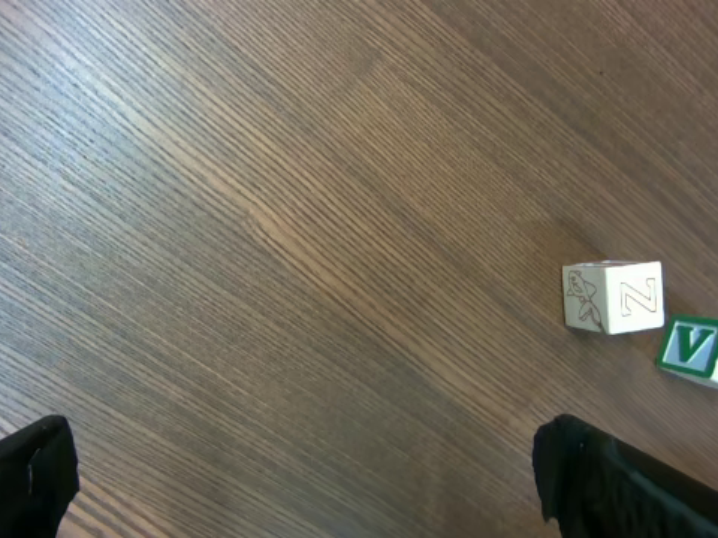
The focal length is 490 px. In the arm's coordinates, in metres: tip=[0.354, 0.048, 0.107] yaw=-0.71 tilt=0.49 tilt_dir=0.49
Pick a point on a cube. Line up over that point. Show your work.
Cube: at (717, 351)
Spot straight below the gripper: (260, 345)
Gap right in the picture ≈ 0.210 m
Gap up in the picture ≈ -0.003 m
Picture right, in the arm's axes = (cos(yaw), sin(yaw)) = (cos(-0.71), sin(-0.71)) = (0.758, -0.652)
Picture up, in the arm's axes = (-sin(yaw), cos(yaw)) = (0.652, 0.758)
Move = gap right × picture right + gap up × picture up = 0.210 × (0.758, -0.652) + (-0.003) × (0.652, 0.758) = (0.157, -0.139) m
Goal = tip + move = (0.354, 0.048) + (0.157, -0.139) = (0.511, -0.091) m
Length of the move = √(0.157² + (-0.139)²) = 0.210 m
Lined up before the move (within 0.02 m)? 0.210 ≥ 0.02, so no
